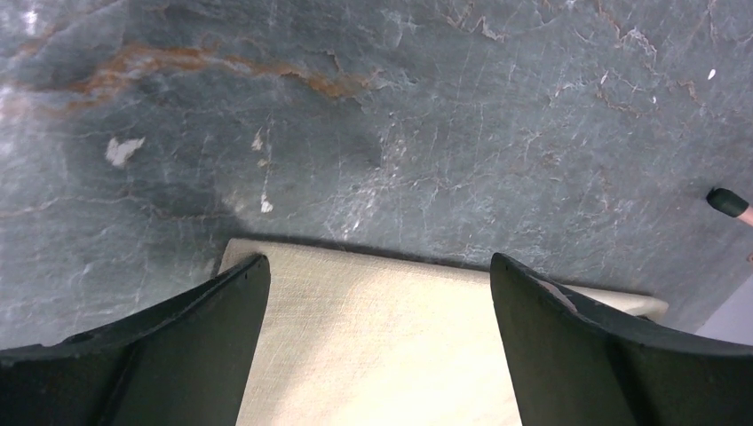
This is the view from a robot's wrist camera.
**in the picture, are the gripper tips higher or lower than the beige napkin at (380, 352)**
higher

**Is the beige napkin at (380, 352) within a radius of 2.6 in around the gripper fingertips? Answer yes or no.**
no

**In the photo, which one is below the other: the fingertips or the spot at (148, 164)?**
the fingertips

